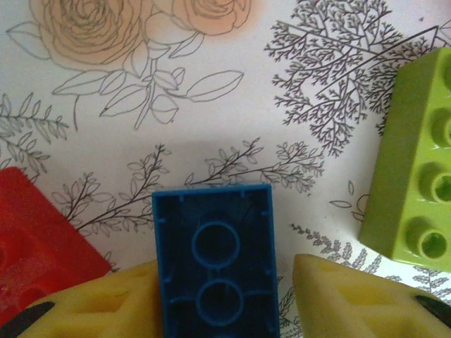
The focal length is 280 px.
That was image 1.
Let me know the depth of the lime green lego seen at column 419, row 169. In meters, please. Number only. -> 0.078
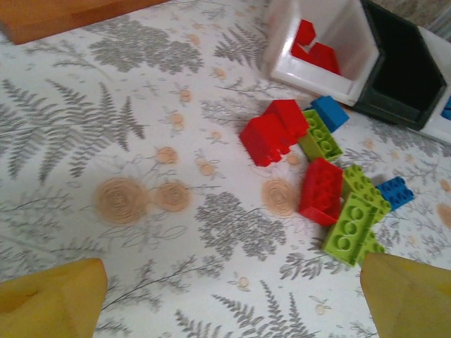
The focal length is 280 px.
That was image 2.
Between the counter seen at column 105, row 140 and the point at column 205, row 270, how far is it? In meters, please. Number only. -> 0.136
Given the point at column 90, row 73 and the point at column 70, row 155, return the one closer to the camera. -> point at column 70, row 155
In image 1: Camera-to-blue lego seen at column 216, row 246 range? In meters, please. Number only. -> 0.080
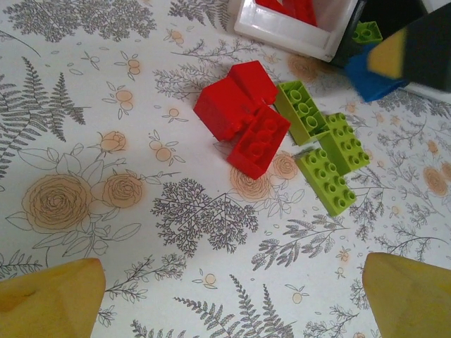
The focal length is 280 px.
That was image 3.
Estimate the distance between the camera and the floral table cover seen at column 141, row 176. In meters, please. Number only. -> 0.209
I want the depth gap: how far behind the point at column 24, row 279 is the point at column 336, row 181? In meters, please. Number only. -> 0.187
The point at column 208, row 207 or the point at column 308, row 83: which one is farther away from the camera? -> point at column 308, row 83
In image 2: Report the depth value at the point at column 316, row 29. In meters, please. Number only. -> 0.441
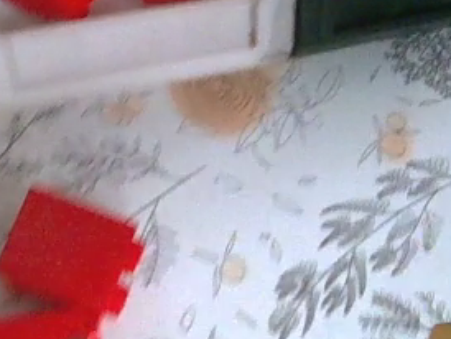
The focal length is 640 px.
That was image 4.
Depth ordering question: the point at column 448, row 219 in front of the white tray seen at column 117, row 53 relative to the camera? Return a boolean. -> false
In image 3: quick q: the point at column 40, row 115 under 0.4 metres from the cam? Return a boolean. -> true
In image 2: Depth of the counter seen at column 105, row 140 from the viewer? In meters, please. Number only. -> 0.233
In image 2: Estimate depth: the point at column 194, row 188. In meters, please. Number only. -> 0.243
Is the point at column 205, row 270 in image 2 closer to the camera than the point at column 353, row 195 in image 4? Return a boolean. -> true
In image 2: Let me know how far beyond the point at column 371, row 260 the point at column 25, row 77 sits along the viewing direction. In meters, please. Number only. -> 0.145
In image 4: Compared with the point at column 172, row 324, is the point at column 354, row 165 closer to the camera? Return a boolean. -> false
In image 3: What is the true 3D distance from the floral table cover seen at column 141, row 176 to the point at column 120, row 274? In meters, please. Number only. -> 0.070
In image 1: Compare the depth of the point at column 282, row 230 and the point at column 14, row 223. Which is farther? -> point at column 282, row 230
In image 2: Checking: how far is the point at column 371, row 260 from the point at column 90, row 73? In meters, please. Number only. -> 0.275
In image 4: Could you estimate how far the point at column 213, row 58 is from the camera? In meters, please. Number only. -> 0.237
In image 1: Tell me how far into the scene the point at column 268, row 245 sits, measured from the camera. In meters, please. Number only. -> 0.077
